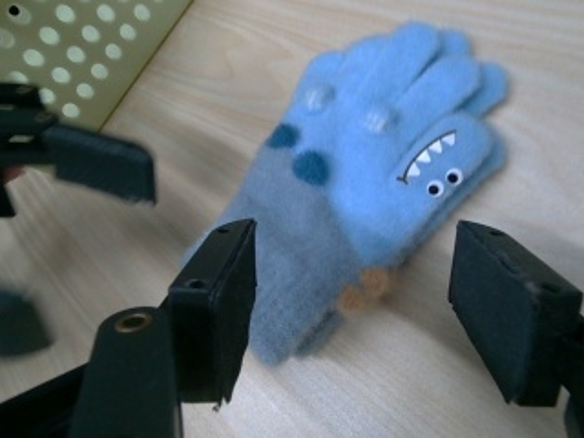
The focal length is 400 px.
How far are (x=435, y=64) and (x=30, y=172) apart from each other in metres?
0.297

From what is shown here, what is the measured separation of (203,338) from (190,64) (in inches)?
8.60

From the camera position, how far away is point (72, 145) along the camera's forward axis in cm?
14.9

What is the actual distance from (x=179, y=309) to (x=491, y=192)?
0.112 meters

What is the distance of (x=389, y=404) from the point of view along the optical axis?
0.422 feet

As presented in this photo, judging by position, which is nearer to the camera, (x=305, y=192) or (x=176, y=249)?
(x=305, y=192)

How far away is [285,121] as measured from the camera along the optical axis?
6.54 inches

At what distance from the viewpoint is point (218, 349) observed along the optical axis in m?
0.070

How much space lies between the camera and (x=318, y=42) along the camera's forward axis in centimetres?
19.9

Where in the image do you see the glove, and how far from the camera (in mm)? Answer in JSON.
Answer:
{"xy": [376, 172], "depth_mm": 146}

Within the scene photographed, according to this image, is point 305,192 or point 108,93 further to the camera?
point 108,93

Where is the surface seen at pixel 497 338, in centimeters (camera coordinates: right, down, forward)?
(4.1, 2.4, 7.7)

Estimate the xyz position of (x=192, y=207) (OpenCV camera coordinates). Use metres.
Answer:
(-0.050, -0.006, 0.206)

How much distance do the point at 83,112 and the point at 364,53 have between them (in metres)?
0.186

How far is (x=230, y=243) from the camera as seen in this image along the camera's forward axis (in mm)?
87

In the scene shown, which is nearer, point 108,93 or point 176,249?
point 176,249

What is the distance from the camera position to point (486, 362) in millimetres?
81

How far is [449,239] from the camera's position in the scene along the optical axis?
13.5 centimetres
